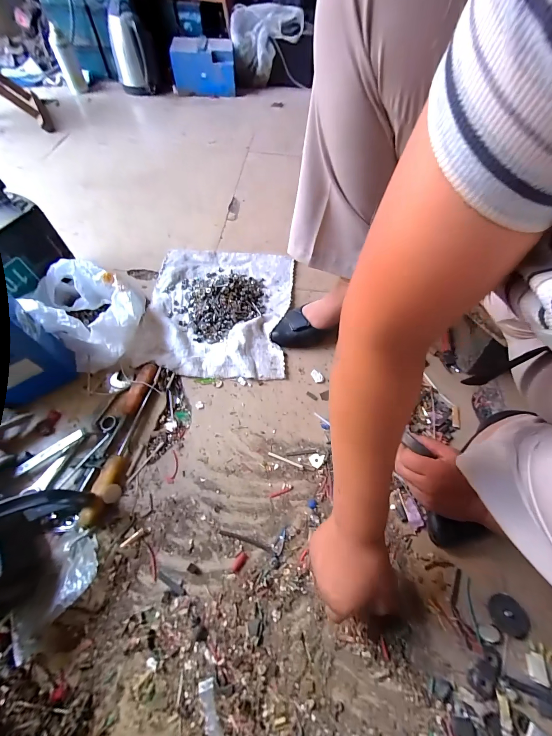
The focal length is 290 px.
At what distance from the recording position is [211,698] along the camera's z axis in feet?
1.070

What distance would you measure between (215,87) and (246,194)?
2.313ft

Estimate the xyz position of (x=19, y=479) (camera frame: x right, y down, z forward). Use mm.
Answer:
(-369, 160, 427)

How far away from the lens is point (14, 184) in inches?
32.03

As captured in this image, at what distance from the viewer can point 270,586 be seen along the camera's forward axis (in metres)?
0.376

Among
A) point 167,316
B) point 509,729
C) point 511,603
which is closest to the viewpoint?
point 509,729

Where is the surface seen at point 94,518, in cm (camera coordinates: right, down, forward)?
(-24.7, 20.5, 40.2)

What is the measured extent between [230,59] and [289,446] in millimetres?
1418

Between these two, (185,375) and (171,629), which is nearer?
(171,629)

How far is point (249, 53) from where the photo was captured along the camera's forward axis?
108.5cm

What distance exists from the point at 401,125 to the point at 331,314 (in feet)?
0.929

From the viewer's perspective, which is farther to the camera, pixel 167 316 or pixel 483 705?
pixel 167 316

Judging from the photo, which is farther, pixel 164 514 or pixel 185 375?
pixel 185 375

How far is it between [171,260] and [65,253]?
0.650ft

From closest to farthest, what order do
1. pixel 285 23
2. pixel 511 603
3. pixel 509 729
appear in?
pixel 509 729
pixel 511 603
pixel 285 23

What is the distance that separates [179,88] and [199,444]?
4.567 ft

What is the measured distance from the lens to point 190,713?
32.2cm

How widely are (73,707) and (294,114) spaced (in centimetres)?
155.8

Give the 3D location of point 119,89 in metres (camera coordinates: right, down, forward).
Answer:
(-0.597, -1.068, 1.099)

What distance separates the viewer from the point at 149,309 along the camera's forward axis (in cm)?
58.3

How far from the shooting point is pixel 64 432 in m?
0.477

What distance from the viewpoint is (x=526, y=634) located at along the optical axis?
359 millimetres

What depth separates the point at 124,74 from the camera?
1.049 metres
